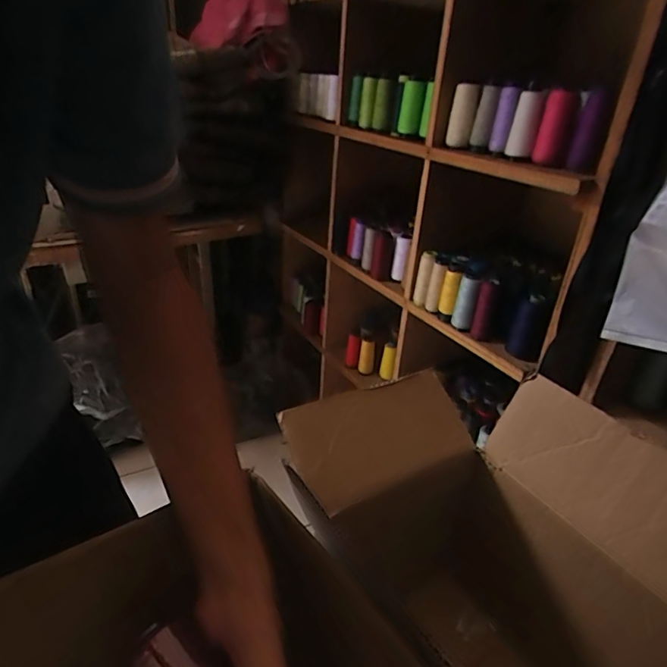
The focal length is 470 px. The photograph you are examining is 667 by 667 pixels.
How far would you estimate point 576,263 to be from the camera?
0.695m

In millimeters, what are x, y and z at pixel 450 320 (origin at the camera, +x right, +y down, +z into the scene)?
(232, -25, 933)

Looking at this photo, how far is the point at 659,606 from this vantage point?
41.4 cm

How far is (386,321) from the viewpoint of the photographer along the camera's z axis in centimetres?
127.8

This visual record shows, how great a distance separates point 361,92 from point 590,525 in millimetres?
939

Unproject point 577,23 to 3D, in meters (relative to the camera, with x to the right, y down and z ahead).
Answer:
(0.323, -0.410, 0.625)

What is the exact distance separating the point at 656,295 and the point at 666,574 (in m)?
0.281

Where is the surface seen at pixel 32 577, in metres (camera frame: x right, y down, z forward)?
(-0.193, 0.157, 0.303)

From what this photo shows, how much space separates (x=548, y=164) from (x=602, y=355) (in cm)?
29.8

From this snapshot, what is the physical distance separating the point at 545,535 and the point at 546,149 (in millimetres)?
534

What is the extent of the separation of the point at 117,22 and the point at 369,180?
90.5 centimetres

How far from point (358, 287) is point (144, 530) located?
3.396ft

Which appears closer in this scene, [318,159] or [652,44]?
[652,44]

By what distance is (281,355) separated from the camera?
167.4 centimetres

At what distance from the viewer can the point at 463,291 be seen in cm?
89.4

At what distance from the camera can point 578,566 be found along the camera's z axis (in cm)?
48.4

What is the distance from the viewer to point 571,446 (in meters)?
0.497

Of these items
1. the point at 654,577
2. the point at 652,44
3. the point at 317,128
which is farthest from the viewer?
the point at 317,128

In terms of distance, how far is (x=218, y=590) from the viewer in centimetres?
31.7

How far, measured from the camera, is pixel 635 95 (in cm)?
54.3

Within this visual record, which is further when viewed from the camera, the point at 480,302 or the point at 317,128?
the point at 317,128

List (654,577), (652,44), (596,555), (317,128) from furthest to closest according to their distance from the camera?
(317,128) > (652,44) > (596,555) > (654,577)

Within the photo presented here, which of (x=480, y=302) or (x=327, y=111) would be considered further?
(x=327, y=111)
